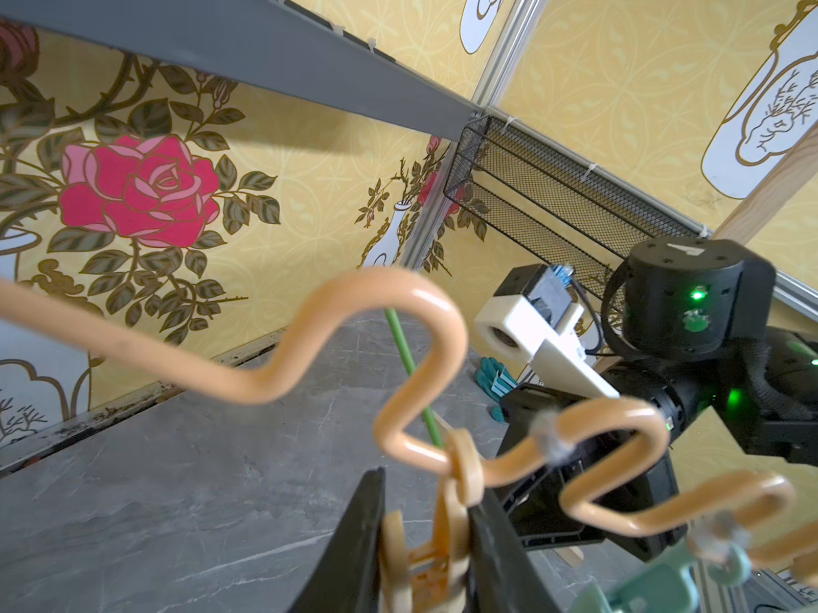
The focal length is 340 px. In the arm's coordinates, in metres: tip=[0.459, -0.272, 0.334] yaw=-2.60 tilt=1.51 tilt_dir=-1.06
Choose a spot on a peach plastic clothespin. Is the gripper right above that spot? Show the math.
Peach plastic clothespin: pixel (443, 541)
Where the gripper would land: below the picture
Gap right in the picture ≈ 0.000 m
Gap up in the picture ≈ -0.017 m, after correcting for the viewing angle (in raw pixels, the point is above the landing spot)
Picture right, in the arm's axes = (cos(yaw), sin(yaw)) = (cos(-2.60), sin(-2.60)) = (-0.857, -0.516)
Picture up, in the arm's axes = (-sin(yaw), cos(yaw)) = (0.516, -0.857)
Move = gap right × picture right + gap up × picture up = 0.000 × (-0.857, -0.516) + (-0.017) × (0.516, -0.857) = (-0.009, 0.015) m
New position = tip + move = (0.459, -0.272) + (-0.009, 0.015) = (0.450, -0.257) m
Length of the move = √((-0.009)² + 0.015²) = 0.017 m
Lined up (within 0.02 m)? 0.017 < 0.02, so yes
